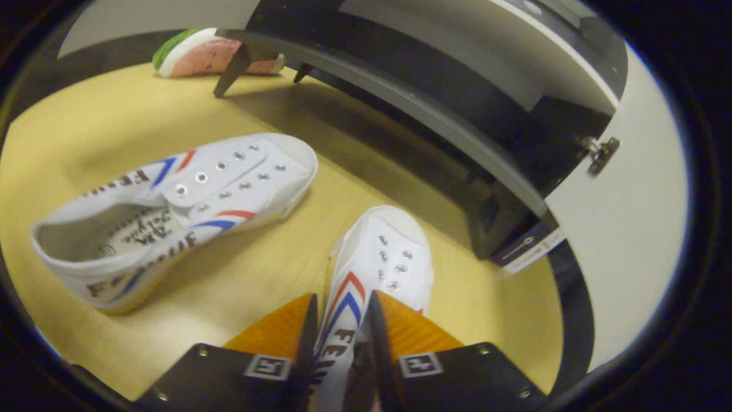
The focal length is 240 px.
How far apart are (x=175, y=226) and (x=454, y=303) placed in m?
0.249

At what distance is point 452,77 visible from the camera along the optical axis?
394mm

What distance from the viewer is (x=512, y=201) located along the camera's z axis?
0.246 metres

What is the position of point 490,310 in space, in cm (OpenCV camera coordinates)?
(15.6, 14.4, 22.9)

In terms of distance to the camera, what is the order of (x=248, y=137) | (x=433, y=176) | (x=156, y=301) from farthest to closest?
(x=433, y=176) > (x=248, y=137) > (x=156, y=301)

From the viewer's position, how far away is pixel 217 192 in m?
0.109

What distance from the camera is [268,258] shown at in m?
0.151

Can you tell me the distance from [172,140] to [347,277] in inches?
8.90

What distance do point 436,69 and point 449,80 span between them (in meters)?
0.038

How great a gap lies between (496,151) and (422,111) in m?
0.150

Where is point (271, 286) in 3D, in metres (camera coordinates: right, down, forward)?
(-0.063, 0.062, 0.139)

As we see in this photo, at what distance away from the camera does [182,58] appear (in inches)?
7.89

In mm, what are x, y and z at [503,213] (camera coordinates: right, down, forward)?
(174, 11, 257)

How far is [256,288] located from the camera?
0.133 metres

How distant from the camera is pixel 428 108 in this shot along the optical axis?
205 mm

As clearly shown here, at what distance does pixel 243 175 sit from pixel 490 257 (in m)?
0.332

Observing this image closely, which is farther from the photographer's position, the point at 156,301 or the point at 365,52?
the point at 365,52

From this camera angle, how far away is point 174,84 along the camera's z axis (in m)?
0.223

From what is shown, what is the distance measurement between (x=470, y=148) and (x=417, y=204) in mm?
118

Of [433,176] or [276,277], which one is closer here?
[276,277]

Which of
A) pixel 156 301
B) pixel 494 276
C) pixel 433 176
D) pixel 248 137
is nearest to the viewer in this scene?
pixel 156 301

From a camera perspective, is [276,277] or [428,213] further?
[428,213]

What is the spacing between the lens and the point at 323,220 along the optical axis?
201mm
